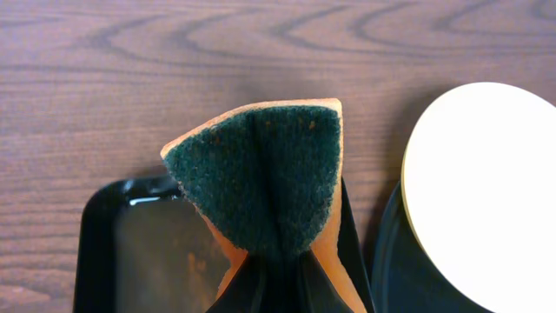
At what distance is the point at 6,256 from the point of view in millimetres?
217

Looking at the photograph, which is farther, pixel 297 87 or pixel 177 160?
pixel 297 87

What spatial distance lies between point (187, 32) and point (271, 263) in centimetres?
30.3

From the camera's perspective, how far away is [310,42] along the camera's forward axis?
31.4 centimetres

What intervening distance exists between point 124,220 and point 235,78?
167mm

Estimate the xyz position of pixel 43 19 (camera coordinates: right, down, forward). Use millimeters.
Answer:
(-262, -152, 309)

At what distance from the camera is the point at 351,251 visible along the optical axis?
0.206 metres

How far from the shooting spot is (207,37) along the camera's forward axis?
309 mm

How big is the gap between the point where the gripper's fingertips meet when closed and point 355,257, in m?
0.122

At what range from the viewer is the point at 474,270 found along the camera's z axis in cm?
21.6

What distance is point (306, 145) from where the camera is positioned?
2.97 inches

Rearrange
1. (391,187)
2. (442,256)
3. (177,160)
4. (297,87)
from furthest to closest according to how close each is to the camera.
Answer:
1. (297,87)
2. (391,187)
3. (442,256)
4. (177,160)

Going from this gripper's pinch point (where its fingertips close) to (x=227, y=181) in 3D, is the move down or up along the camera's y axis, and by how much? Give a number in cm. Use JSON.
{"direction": "up", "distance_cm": 2.7}

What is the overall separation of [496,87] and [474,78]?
0.177 ft

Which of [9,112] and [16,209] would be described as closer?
[16,209]

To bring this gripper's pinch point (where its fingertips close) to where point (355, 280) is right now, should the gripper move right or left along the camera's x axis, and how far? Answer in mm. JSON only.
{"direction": "right", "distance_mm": 54}

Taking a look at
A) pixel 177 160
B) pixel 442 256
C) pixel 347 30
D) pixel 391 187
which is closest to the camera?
pixel 177 160

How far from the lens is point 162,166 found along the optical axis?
0.250 m

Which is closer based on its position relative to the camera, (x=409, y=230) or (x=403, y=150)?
(x=409, y=230)

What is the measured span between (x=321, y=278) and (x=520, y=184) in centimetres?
27.6

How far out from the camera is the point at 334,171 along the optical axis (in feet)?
0.253

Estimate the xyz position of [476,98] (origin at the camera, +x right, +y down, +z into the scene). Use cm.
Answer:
(17.8, -5.3, 25.4)

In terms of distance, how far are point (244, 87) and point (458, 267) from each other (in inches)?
9.58

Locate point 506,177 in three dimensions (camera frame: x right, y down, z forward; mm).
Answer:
(203, 18, 251)

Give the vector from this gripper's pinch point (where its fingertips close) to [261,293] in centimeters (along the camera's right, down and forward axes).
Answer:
(-0.3, -0.2, -3.0)

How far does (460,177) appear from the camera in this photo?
0.242m

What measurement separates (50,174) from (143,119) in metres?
0.090
